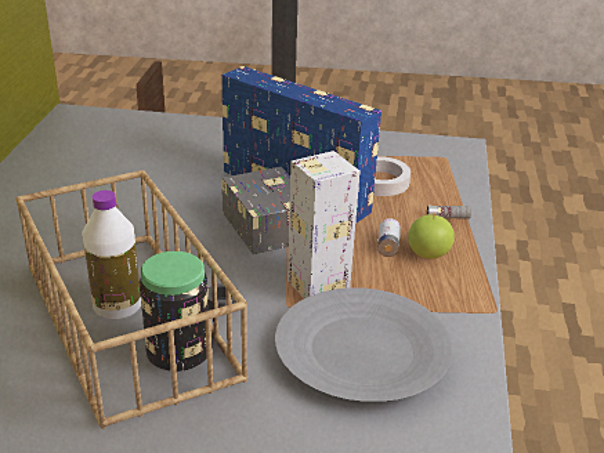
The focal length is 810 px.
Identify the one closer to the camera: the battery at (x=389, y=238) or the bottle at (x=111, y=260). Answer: bottle
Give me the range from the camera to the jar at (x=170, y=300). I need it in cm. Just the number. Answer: 95.4
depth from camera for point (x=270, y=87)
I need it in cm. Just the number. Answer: 134.1
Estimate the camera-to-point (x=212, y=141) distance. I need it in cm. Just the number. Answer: 158.9
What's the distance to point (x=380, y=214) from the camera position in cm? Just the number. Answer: 136.8
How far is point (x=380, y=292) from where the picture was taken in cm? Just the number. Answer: 114.8
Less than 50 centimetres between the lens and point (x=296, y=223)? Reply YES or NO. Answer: NO
